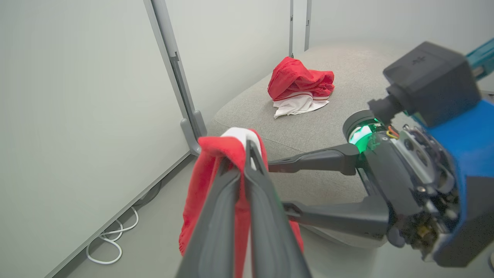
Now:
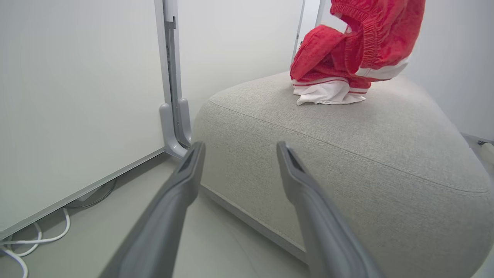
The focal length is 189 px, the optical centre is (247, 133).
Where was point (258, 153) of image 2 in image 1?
hidden
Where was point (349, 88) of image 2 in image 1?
[313, 98]
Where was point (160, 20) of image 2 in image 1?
[165, 56]
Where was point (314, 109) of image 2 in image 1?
[286, 121]
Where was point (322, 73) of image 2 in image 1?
[291, 91]
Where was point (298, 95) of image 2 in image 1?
[276, 108]
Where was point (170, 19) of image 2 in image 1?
[173, 54]
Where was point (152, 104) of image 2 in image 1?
[173, 122]
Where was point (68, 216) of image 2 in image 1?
[135, 211]
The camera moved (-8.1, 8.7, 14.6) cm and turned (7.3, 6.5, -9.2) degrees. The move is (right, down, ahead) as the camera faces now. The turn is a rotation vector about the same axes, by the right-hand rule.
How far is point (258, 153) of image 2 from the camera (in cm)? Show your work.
Match in image 1: hidden, so can't triangulate
Depth by eye ≈ 34.5 cm
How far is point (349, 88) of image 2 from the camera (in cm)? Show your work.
Match in image 1: (313, 98)
Lens distortion: small
With the camera's turn undone = (313, 98) rotated by (-7.3, -6.5, 9.2) degrees = (292, 132)
Parallax in x = 292 - 349 = -57 px
Pixels from centre = 292 - 247 = 45 px
Depth = (focal length × move right - pixels from centre × move ahead) / parallax = (189 × (-8.1) - 45 × 14.6) / (-57) = (-1530.9 - 657) / (-57) = -2187.9 / (-57) = 38.4 cm
